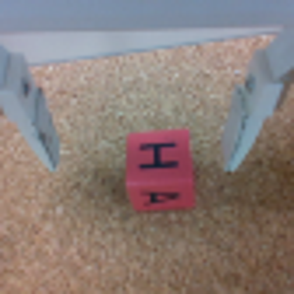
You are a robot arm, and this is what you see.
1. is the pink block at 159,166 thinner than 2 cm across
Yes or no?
no
